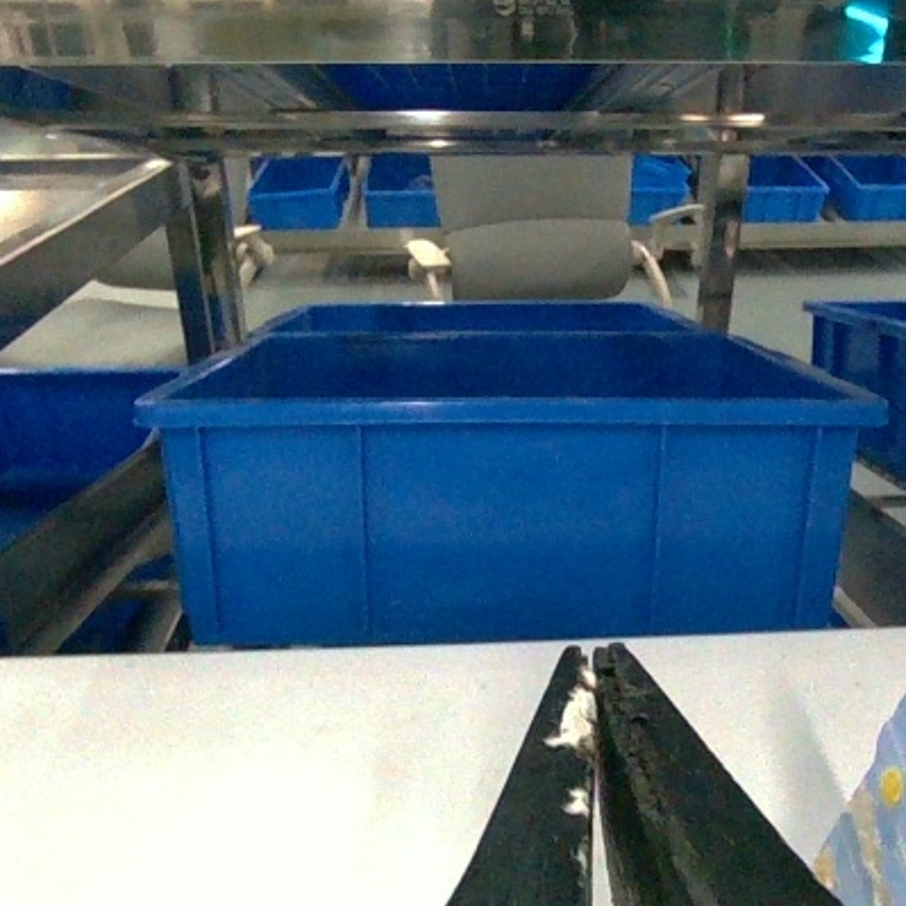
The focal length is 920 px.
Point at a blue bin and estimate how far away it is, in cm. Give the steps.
Position in the image: (375, 487)
Edge pixels: (169, 490), (848, 486)
Size in pixels = √((848 − 169)² + (490 − 486)²) = 679 px
Real size ≈ 44.2 cm
Distance from the camera = focal length × real size / size in pixels = 920 × 44.2 / 679 = 59.9 cm
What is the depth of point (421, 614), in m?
0.62
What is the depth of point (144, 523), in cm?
88.0
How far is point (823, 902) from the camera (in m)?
0.07
